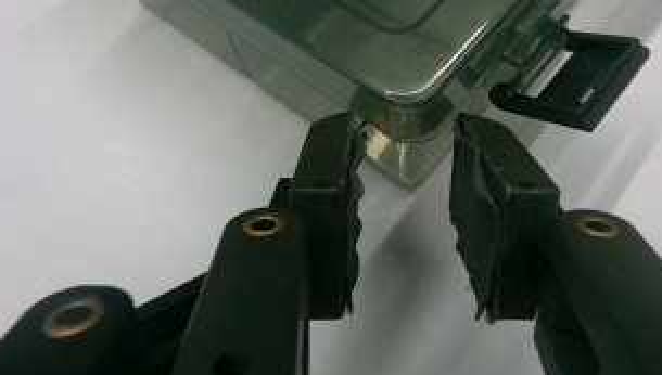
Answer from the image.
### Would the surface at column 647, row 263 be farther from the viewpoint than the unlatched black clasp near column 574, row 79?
no

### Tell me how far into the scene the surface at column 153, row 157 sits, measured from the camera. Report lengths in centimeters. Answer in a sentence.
The camera is separated from the surface at column 153, row 157 by 14.5 centimeters.

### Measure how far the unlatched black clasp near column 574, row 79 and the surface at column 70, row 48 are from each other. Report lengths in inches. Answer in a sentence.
The unlatched black clasp near column 574, row 79 and the surface at column 70, row 48 sit about 6.3 inches from each other.

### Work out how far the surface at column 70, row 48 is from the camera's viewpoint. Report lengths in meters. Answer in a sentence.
Along the camera's viewing axis, the surface at column 70, row 48 is 0.169 meters out.

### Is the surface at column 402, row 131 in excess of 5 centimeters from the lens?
yes

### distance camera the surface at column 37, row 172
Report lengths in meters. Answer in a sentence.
The surface at column 37, row 172 lies at roughly 0.148 meters from the camera.

